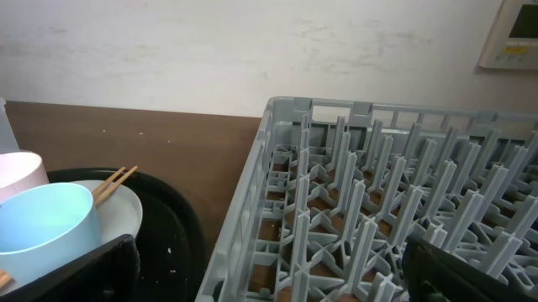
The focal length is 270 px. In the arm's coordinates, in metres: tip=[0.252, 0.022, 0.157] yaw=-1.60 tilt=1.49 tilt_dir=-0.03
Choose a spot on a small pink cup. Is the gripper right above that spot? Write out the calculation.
Small pink cup: pixel (23, 174)
Where the gripper would land: below the picture
Offset right in the picture ~ -0.248 m
Offset up in the picture ~ 0.159 m
Picture right, in the arm's axes = (cos(yaw), sin(yaw)) = (cos(-1.60), sin(-1.60)) = (-0.029, -1.000)
Picture up, in the arm's axes = (-sin(yaw), cos(yaw)) = (1.000, -0.029)
Move = offset right * picture right + offset up * picture up = -0.248 * (-0.029, -1.000) + 0.159 * (1.000, -0.029) = (0.166, 0.243) m
Target = tip + move = (0.252, 0.022) + (0.166, 0.243) = (0.418, 0.265) m
Distance to move = sqrt(0.166**2 + 0.243**2) = 0.294 m
Lined up (within 0.02 m)? 0.294 >= 0.02, so no
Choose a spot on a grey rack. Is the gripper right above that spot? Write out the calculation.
Grey rack: pixel (328, 226)
Where the gripper would land: below the picture
Offset right in the picture ~ 0.072 m
Offset up in the picture ~ 0.167 m
Picture right, in the arm's axes = (cos(yaw), sin(yaw)) = (cos(-1.60), sin(-1.60)) = (-0.029, -1.000)
Picture up, in the arm's axes = (-sin(yaw), cos(yaw)) = (1.000, -0.029)
Move = offset right * picture right + offset up * picture up = 0.072 * (-0.029, -1.000) + 0.167 * (1.000, -0.029) = (0.165, -0.077) m
Target = tip + move = (0.252, 0.022) + (0.165, -0.077) = (0.417, -0.055) m
Distance to move = sqrt(0.165**2 + (-0.077)**2) = 0.182 m
Lined up (within 0.02 m)? 0.182 >= 0.02, so no
